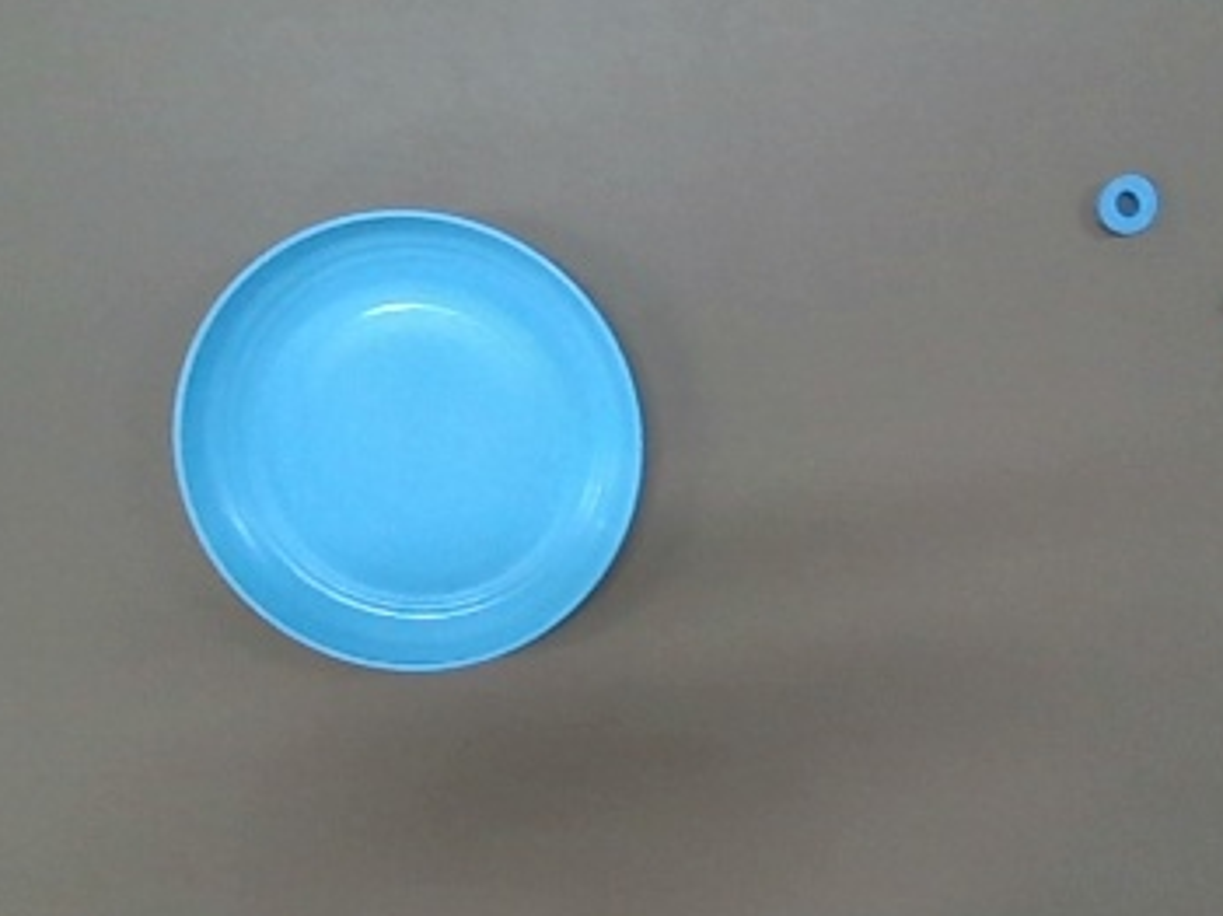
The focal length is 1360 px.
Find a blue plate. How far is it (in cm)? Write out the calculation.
Pixel: (410, 445)
Opposite edges: (172, 440), (644, 440)
Apparent span = 644 - 172 = 472 px
True span ≈ 19.9 cm
Depth = focal length * true span / apparent span = 1360 * 19.9 / 472 = 57.3 cm
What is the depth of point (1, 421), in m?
0.589
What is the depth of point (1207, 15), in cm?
57.0
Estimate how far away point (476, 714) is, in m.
0.621
